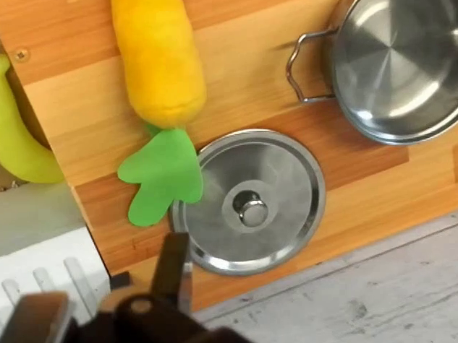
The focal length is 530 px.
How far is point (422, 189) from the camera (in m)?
0.354
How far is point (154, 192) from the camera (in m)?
0.296
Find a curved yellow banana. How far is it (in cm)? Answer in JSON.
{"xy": [14, 131], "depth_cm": 35.1}
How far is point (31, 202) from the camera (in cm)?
35.7
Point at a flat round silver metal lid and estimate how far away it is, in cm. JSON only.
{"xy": [257, 185], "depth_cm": 32.0}
